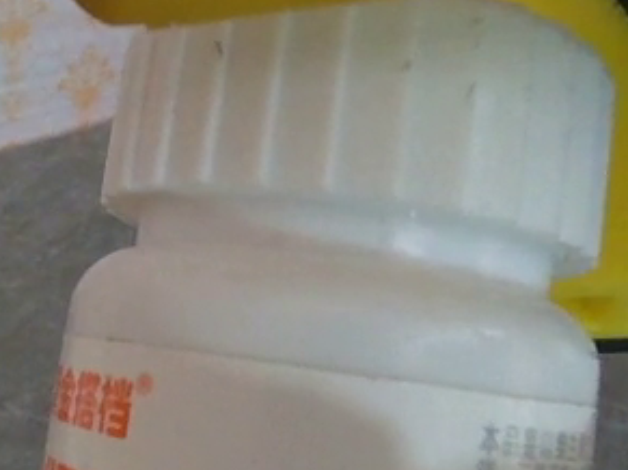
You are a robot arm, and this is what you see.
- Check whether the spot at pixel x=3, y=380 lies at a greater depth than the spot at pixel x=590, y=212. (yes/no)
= yes
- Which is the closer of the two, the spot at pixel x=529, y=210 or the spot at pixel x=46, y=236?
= spot at pixel x=529, y=210
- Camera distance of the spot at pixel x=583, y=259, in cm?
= 6.8
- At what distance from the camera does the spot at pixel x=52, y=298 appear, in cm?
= 48.0
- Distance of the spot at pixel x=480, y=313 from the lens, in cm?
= 5.7
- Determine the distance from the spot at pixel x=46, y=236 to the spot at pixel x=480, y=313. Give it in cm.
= 50.8
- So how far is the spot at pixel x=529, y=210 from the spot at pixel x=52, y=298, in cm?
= 45.2
